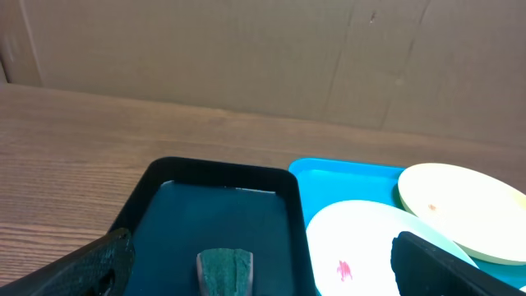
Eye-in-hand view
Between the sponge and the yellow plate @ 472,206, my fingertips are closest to the sponge.
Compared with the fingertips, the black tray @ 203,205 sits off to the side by 3.0 inches to the left.
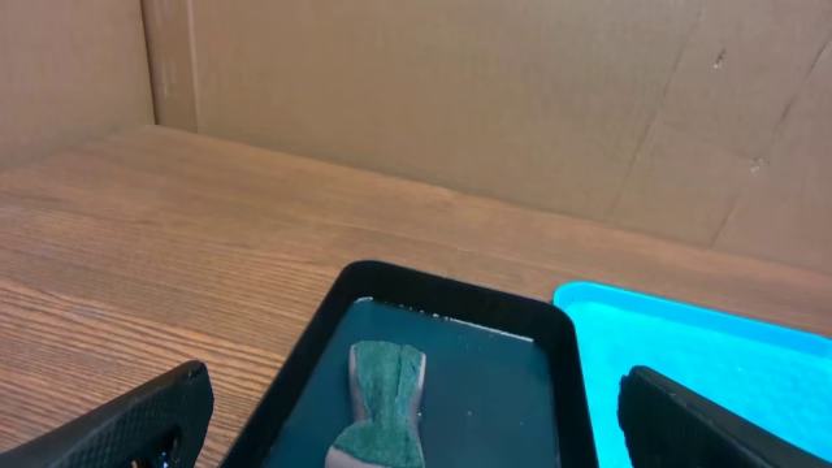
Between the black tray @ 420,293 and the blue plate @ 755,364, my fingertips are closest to the black tray.
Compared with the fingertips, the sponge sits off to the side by 0.8 inches to the left.
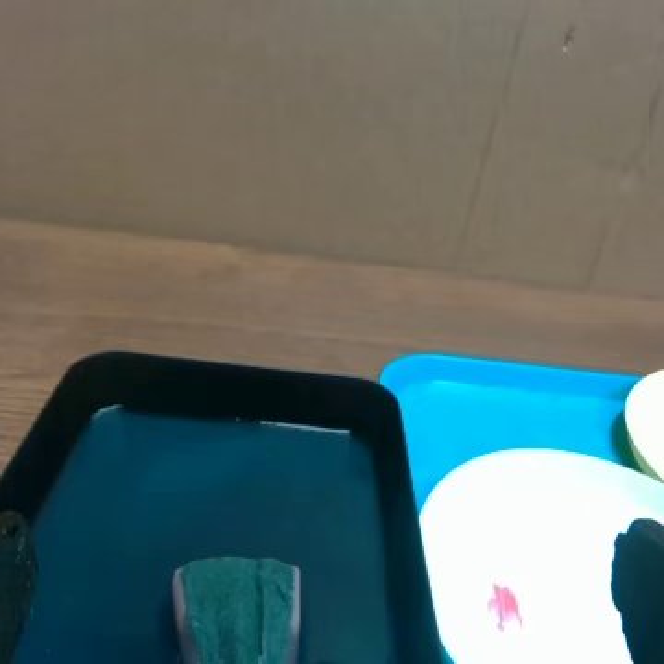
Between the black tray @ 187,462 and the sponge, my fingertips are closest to the sponge.
